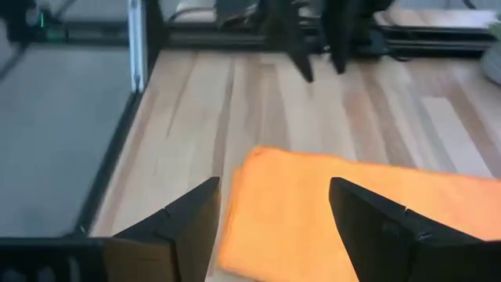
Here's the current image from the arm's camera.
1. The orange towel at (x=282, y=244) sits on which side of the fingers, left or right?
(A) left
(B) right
B
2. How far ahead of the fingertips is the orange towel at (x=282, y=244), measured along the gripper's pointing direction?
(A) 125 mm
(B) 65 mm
A
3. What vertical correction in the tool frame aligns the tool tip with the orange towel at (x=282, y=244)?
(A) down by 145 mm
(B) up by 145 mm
A
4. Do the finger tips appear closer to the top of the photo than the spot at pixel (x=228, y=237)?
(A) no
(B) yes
B
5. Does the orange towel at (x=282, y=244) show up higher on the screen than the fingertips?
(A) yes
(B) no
B
